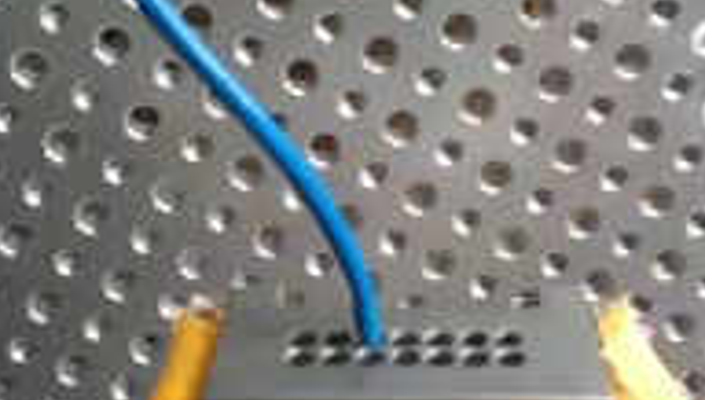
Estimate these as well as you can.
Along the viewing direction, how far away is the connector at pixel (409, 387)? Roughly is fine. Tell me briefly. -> In this image, the depth of the connector at pixel (409, 387) is roughly 0.11 metres.
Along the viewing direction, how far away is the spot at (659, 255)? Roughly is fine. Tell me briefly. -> In this image, the depth of the spot at (659, 255) is roughly 0.30 metres.
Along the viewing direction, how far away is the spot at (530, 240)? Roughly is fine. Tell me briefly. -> In this image, the depth of the spot at (530, 240) is roughly 0.29 metres.
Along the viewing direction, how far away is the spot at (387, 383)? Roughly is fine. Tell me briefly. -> In this image, the depth of the spot at (387, 383) is roughly 0.11 metres.
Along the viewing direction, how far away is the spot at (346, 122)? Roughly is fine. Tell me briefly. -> In this image, the depth of the spot at (346, 122) is roughly 0.28 metres.
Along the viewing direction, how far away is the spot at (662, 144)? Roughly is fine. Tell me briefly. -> In this image, the depth of the spot at (662, 144) is roughly 0.29 metres.
